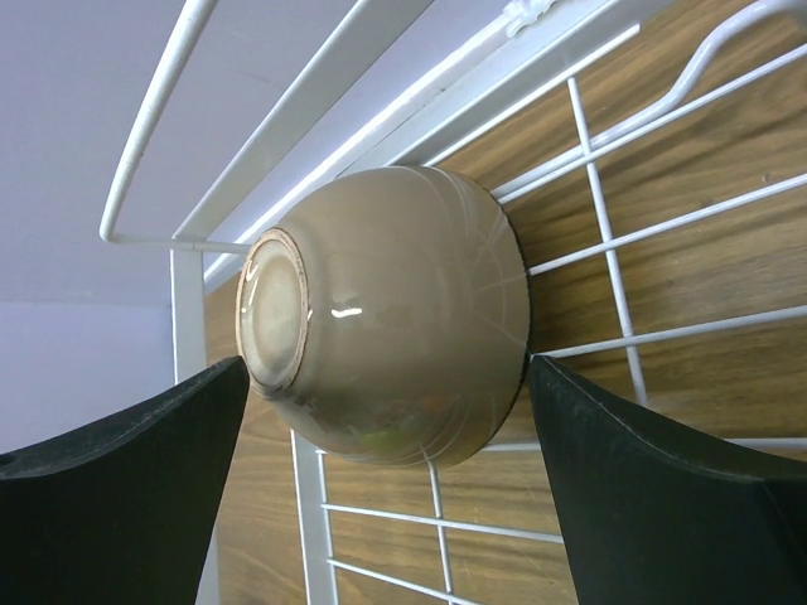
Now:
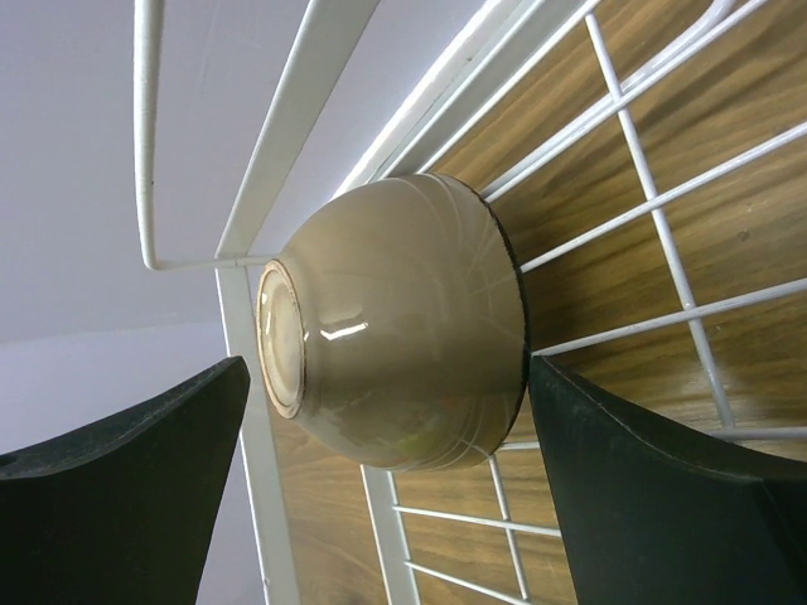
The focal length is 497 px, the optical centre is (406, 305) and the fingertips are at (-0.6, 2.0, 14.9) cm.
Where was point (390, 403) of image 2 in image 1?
[375, 393]
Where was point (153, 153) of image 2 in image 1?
[155, 124]
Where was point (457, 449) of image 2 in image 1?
[427, 450]
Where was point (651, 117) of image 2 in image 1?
[605, 172]
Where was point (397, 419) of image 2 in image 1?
[375, 410]
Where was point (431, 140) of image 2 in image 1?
[404, 160]
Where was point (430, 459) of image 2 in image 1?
[392, 458]
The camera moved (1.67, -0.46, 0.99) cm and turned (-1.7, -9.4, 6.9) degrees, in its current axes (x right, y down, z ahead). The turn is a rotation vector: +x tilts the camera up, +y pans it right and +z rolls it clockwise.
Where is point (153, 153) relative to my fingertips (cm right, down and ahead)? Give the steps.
Same point in image 1: (155, 124)
Lens distortion: small
Without the rotation = (155, 124) rotated by (1.7, 9.4, -6.9) degrees = (229, 145)
Shift in x = 229 - 153 = 76 px
Pixels from centre = 229 - 406 = -177 px
Depth = (focal length * move right - pixels from centre * move ahead) / shift = (497 * 1.67 - (-177) * 0.99) / 76 = (829.99 - (-175.23)) / 76 = 1005.22 / 76 = 13.2 cm
Right of the camera = (x - centre x) * depth / focal length = (153 - 406) * 13.2 / 497 = -6.7 cm
Down from the camera = (y - centre y) * depth / focal length = (153 - 305) * 13.2 / 497 = -4.0 cm
Offset = (right, down, depth) - fingertips = (-6.7, -4.0, 13.2) - (-0.6, 2.0, 14.9) = (-6.1, -6.0, -1.7) cm
Between the fingers? no
